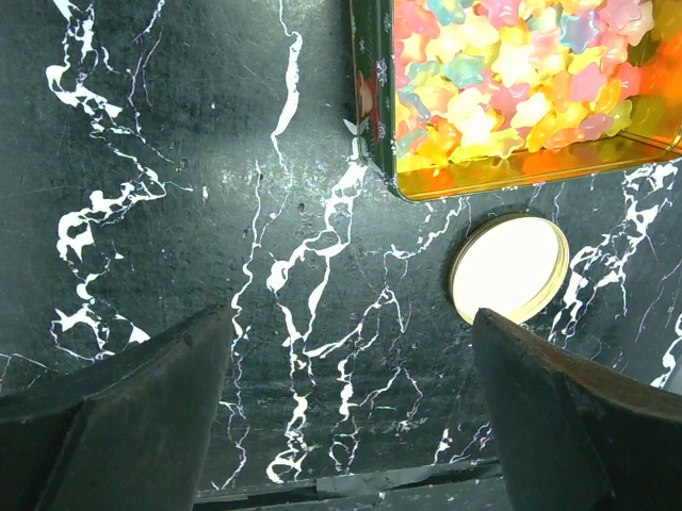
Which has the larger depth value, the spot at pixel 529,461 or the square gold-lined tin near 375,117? square gold-lined tin near 375,117
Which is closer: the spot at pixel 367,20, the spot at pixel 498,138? spot at pixel 367,20
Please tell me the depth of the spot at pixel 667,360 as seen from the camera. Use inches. 16.1
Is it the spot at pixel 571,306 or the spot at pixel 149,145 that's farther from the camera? spot at pixel 571,306
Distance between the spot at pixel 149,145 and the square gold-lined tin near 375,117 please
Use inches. 4.3
